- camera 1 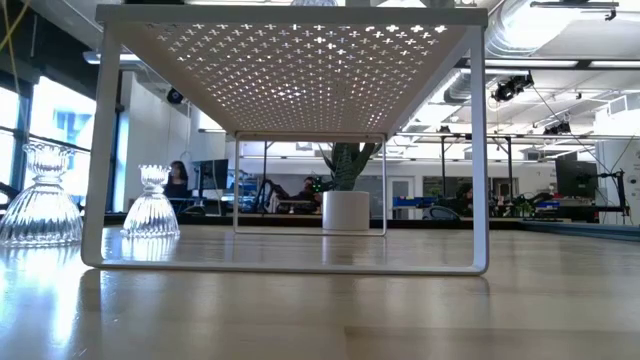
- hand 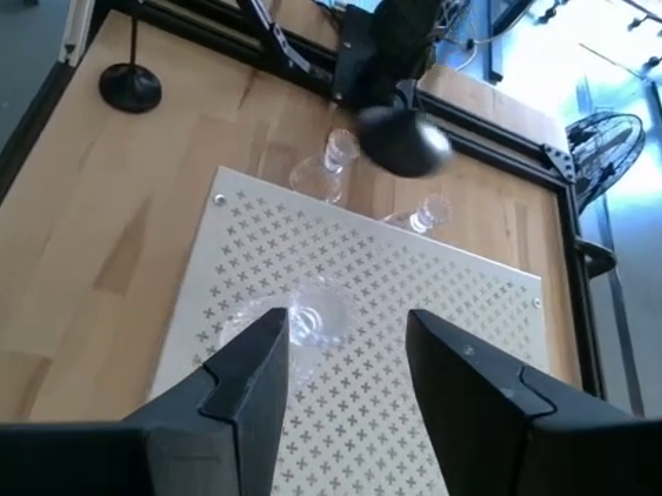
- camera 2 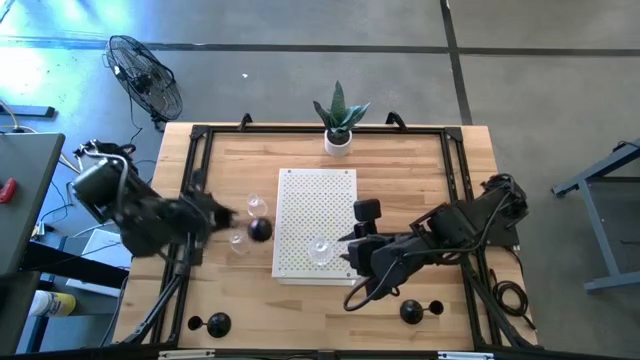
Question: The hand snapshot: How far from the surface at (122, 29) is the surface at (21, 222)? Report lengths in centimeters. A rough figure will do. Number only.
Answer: 28

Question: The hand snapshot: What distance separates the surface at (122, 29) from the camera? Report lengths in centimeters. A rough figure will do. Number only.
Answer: 54

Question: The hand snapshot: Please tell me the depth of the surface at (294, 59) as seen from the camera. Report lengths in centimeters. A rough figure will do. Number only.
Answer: 60

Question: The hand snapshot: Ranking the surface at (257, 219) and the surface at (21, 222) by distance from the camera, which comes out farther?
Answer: surface at (21, 222)

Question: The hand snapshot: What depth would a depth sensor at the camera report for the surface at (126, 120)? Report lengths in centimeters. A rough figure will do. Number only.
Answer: 50

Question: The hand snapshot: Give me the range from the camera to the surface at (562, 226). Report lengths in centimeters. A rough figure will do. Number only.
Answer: 74

